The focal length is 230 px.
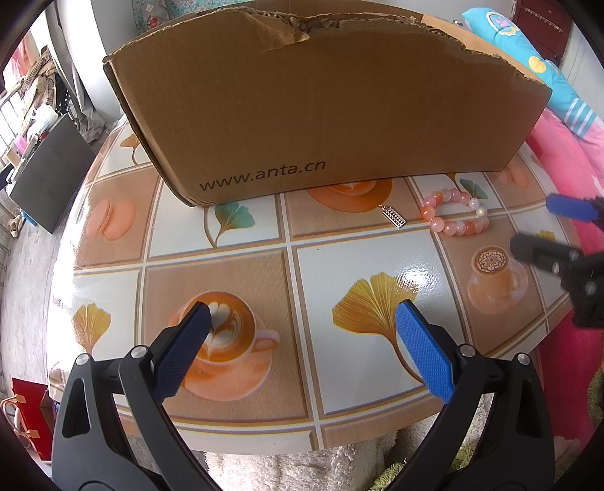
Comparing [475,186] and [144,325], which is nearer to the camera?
[144,325]

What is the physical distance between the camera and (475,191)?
15.8 centimetres

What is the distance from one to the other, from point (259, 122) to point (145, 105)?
0.183ft

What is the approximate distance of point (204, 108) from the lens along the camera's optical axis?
84mm

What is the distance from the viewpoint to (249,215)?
0.146m

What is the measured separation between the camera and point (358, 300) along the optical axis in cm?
12.0

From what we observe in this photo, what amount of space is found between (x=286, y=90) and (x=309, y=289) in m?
0.100

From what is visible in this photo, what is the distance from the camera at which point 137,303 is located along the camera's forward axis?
0.115 metres

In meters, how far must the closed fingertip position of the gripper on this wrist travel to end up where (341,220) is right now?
0.054

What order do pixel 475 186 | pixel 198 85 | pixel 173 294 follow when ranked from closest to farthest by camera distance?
1. pixel 198 85
2. pixel 173 294
3. pixel 475 186

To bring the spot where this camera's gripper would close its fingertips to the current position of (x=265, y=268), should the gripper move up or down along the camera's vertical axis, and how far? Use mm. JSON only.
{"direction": "up", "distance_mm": 19}

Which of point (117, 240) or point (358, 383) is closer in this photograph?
point (358, 383)

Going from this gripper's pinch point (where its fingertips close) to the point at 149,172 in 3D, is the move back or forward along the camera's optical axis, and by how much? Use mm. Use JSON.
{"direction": "forward", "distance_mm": 36}

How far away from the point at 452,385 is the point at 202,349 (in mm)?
116

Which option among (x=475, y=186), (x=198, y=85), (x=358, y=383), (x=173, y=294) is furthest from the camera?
(x=475, y=186)

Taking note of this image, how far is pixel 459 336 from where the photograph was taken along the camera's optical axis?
4.19 inches

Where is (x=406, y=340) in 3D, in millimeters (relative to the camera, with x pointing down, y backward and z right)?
(48, -96, 49)

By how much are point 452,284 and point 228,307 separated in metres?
0.135

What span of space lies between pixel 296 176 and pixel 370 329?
0.325 ft

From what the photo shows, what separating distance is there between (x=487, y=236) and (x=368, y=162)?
110mm

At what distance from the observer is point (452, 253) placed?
132mm

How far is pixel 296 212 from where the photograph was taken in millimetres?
146

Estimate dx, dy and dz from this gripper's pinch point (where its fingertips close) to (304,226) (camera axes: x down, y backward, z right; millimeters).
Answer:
(-44, -11, 1)

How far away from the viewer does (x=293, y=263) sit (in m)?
0.131

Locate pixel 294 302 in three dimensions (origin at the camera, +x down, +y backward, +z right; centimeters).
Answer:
(3.3, -12.0, -0.5)

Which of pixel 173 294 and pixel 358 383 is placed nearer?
pixel 358 383

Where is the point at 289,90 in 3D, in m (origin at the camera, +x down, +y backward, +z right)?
(-0.066, -0.086, -0.006)
